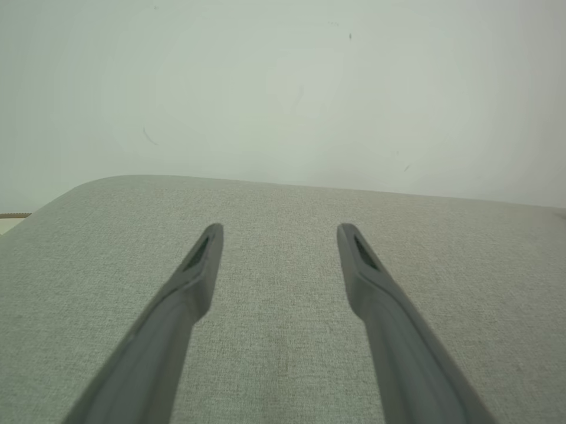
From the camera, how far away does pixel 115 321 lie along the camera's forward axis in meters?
0.20

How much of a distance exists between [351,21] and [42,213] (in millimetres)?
556

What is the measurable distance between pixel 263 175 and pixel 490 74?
480 millimetres

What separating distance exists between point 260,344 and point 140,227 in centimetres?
18.9

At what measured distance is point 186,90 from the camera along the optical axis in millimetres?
530

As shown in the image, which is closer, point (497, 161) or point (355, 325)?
point (355, 325)

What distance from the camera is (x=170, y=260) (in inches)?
10.24

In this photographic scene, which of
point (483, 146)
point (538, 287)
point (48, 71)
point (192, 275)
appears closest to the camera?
point (192, 275)

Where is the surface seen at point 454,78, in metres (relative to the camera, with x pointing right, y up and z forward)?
(0.324, 0.254, 0.535)

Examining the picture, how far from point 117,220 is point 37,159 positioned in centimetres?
44.6

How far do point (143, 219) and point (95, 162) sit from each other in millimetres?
375

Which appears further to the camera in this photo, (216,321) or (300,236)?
(300,236)

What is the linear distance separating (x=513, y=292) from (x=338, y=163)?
0.40 m

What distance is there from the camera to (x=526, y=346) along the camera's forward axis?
0.22m

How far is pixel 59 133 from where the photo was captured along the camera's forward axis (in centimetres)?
55.9

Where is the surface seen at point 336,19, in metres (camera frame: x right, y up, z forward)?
(0.094, 0.337, 0.487)

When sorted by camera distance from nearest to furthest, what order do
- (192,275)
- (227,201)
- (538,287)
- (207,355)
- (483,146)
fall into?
(192,275) → (207,355) → (538,287) → (227,201) → (483,146)

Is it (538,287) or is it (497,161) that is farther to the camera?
(497,161)

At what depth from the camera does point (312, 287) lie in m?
0.24

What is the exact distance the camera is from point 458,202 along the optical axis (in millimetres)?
460

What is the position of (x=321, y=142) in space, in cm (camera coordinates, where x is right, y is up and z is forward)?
(7.8, 14.1, 58.3)

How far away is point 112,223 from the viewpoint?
0.31 meters

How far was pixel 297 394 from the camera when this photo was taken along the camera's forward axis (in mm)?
174
